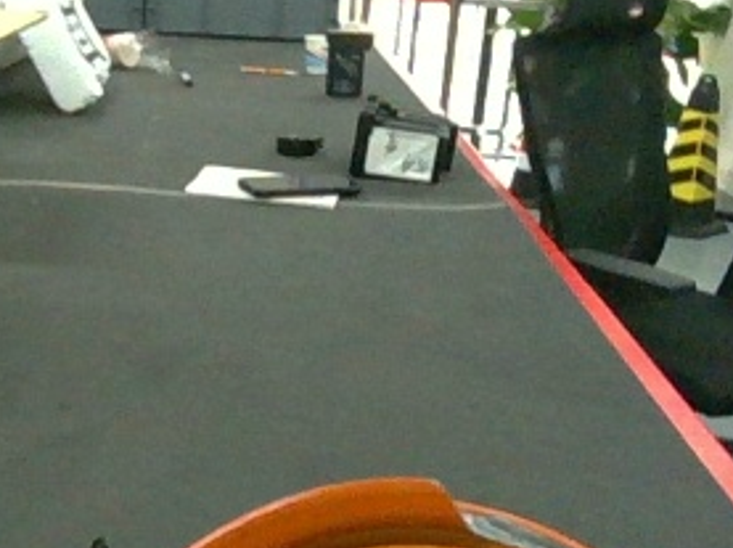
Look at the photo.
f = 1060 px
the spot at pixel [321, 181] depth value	154.7 cm
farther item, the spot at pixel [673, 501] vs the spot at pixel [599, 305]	the spot at pixel [599, 305]
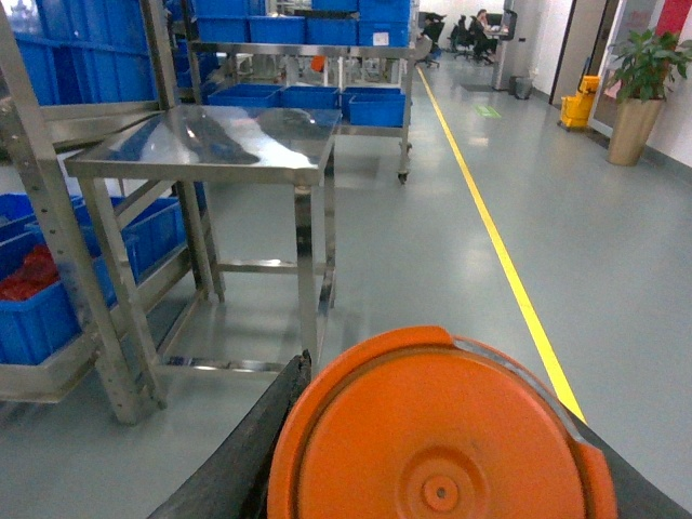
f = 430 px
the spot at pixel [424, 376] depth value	6.7 cm
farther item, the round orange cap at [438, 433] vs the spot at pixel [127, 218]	the spot at pixel [127, 218]
